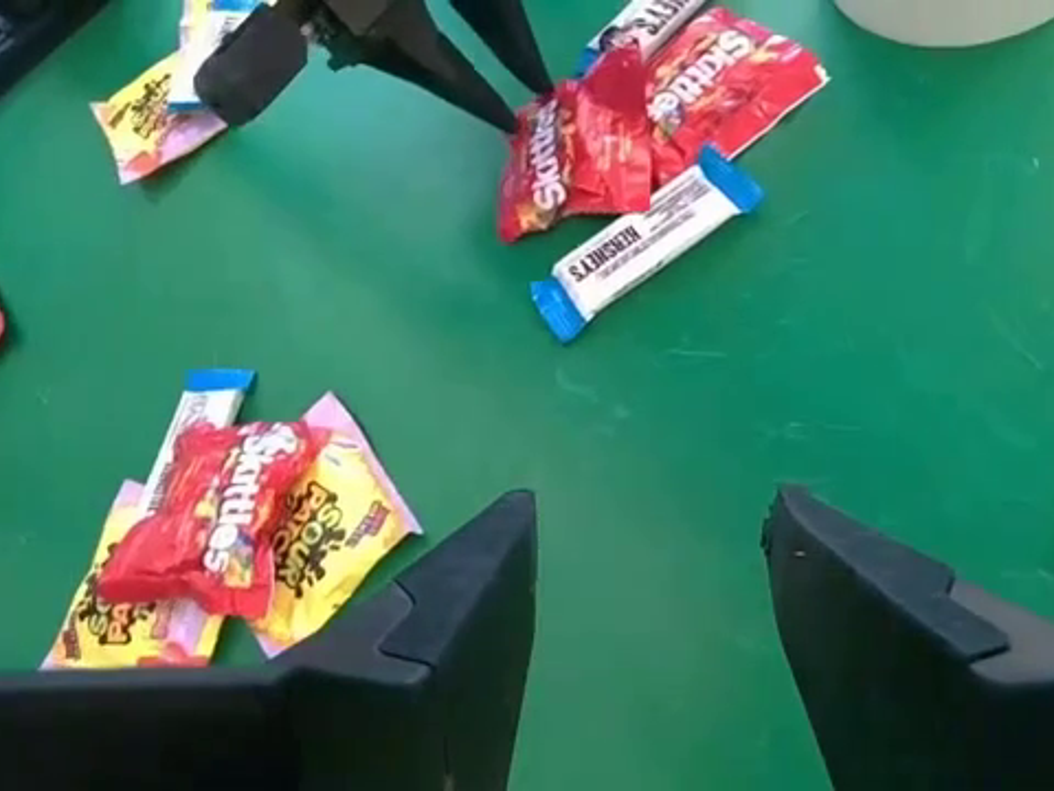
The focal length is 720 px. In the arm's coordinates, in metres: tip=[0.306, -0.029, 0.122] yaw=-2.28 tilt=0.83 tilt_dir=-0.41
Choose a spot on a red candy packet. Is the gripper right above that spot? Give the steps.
Red candy packet: at (734, 75)
Going straight down, the gripper lands at: (757, 623)
Offset right in the picture ≈ 0.012 m, after correcting for the viewing angle (in raw pixels, the point is left of the landing spot)
Offset up in the picture ≈ 0.218 m
Picture right, in the arm's axes = (cos(yaw), sin(yaw)) = (cos(-2.28), sin(-2.28)) = (-0.651, -0.759)
Picture up, in the arm's axes = (-sin(yaw), cos(yaw)) = (0.759, -0.651)
Move = offset right × picture right + offset up × picture up = 0.012 × (-0.651, -0.759) + 0.218 × (0.759, -0.651) = (0.158, -0.151) m
Target = tip + move = (0.306, -0.029) + (0.158, -0.151) = (0.464, -0.180) m
Length of the move = √(0.158² + (-0.151)²) = 0.219 m
Lined up (within 0.02 m)? 0.219 ≥ 0.02, so no
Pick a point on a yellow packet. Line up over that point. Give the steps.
Yellow packet: at (113, 636)
Going straight down, the gripper lands at: (757, 623)
Offset right in the picture ≈ -0.241 m
Offset up in the picture ≈ 0.000 m
Picture right, in the arm's axes = (cos(yaw), sin(yaw)) = (cos(-2.28), sin(-2.28)) = (-0.651, -0.759)
Picture up, in the arm's axes = (-sin(yaw), cos(yaw)) = (0.759, -0.651)
Move = offset right × picture right + offset up × picture up = -0.241 × (-0.651, -0.759) + 0.000 × (0.759, -0.651) = (0.157, 0.183) m
Target = tip + move = (0.306, -0.029) + (0.157, 0.183) = (0.463, 0.154) m
Length of the move = √(0.157² + 0.183²) = 0.241 m
Lined up to begin with (within 0.02 m)? 0.241 ≥ 0.02, so no
